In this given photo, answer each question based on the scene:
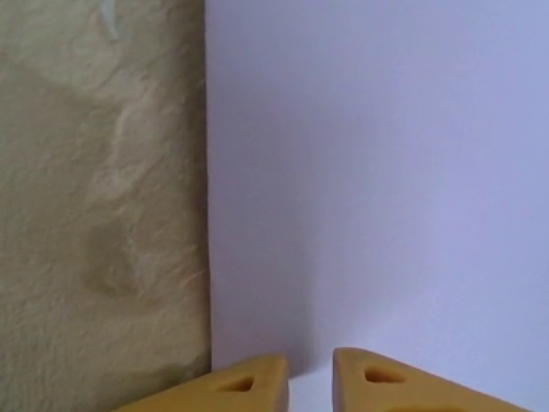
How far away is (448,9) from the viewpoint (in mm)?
87

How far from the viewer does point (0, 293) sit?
0.214ft

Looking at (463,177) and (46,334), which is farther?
(463,177)

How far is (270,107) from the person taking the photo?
0.07 metres

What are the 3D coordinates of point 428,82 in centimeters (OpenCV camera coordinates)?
(2.5, -2.0, 9.0)

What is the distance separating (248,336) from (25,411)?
1.24 inches

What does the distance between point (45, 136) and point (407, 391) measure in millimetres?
55

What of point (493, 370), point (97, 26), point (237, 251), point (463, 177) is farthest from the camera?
point (493, 370)

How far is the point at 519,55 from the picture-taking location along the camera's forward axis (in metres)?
0.10

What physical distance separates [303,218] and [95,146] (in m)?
0.03

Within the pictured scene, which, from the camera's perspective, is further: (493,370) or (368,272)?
(493,370)

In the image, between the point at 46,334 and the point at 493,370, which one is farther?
the point at 493,370

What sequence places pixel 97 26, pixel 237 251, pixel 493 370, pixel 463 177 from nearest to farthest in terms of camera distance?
1. pixel 97 26
2. pixel 237 251
3. pixel 463 177
4. pixel 493 370

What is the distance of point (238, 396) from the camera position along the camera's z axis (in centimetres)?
7.7

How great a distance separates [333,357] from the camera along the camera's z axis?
0.09 m

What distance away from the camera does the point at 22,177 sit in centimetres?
6.2

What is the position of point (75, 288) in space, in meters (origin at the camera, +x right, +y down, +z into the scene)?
(-0.024, 0.010, 0.070)

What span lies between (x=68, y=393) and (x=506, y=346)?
0.10 metres

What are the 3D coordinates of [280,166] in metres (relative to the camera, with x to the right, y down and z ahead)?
(0.001, -0.006, 0.079)

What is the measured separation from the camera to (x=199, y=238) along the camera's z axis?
0.08 metres

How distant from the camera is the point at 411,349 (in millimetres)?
114

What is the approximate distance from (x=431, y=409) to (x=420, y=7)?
0.189ft

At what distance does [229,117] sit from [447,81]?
0.04 m
